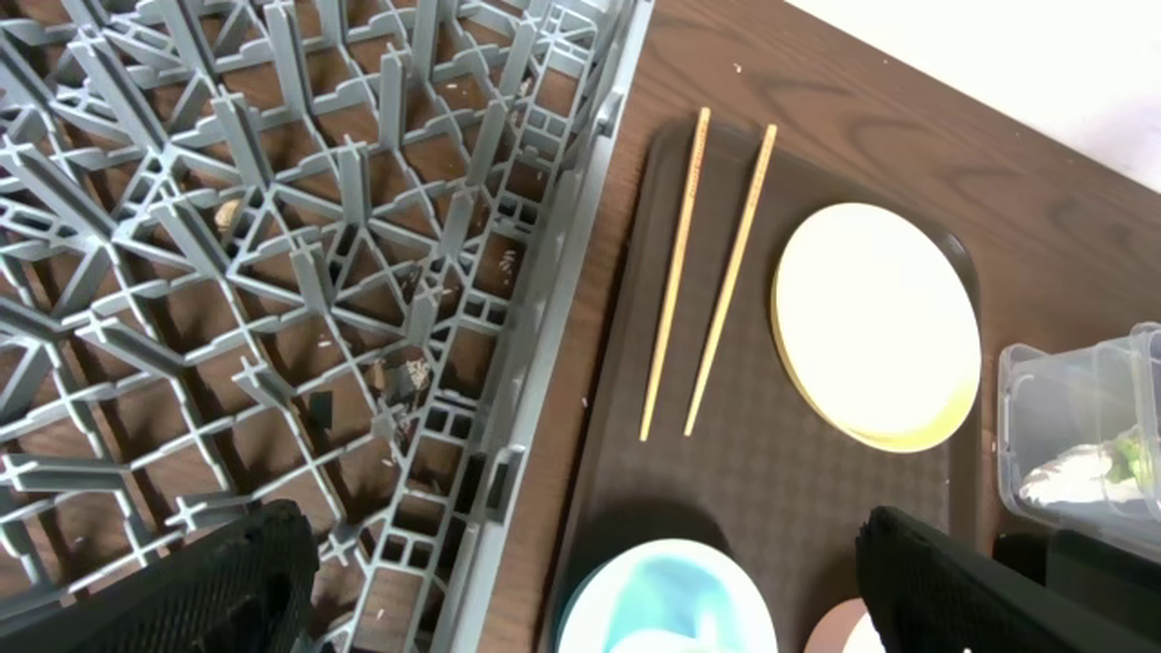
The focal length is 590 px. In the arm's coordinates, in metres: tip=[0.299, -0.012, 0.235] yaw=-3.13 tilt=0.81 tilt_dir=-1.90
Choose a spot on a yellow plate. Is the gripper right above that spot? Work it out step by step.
Yellow plate: at (873, 318)
Where the gripper would land: (429, 514)
Offset right in the picture ≈ 0.312 m
Offset up in the picture ≈ 0.144 m
Picture right, in the arm's axes = (cos(yaw), sin(yaw)) = (cos(-3.13), sin(-3.13)) = (-1.000, -0.012)
Picture up, in the arm's axes = (-sin(yaw), cos(yaw)) = (0.012, -1.000)
Move = offset right · picture right + offset up · picture up = 0.312 · (-1.000, -0.012) + 0.144 · (0.012, -1.000) = (-0.310, -0.148) m
Goal = tip + move = (0.299, -0.012) + (-0.310, -0.148) = (-0.011, -0.160) m
Length of the move = √((-0.310)² + (-0.148)²) = 0.344 m
Lined up (within 0.02 m)? 0.344 ≥ 0.02, so no
